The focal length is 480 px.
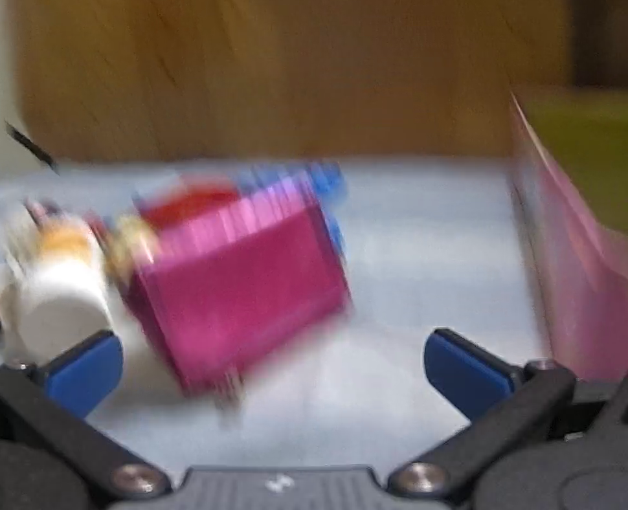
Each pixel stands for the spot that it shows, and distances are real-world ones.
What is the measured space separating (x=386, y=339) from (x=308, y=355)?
0.036 metres

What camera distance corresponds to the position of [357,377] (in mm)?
194

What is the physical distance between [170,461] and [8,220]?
0.401 metres

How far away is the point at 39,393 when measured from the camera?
0.236 feet

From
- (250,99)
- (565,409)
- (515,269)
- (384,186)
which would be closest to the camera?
(565,409)

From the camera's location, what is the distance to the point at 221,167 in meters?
0.523

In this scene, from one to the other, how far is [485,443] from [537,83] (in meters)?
0.437

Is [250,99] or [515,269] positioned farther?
[250,99]

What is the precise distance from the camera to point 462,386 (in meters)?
0.107

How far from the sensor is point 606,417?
68mm

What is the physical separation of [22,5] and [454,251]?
0.597 m

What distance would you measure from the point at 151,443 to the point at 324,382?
0.240ft

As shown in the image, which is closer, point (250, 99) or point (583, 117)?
point (583, 117)

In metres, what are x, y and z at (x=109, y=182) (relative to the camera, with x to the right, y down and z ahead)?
(-0.232, -0.081, 0.511)

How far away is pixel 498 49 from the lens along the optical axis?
403 millimetres

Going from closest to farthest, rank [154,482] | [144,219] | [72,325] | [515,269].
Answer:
[154,482]
[72,325]
[515,269]
[144,219]

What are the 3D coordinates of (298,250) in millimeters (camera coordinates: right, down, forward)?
(-6, -2, 206)

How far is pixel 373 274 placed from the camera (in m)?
0.271

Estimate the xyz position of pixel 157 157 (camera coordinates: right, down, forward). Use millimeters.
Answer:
(-185, -115, 542)

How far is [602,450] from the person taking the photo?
5.9 cm

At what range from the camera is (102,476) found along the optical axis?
56 mm

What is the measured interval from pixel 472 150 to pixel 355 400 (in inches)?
13.65

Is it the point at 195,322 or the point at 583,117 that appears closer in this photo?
the point at 195,322
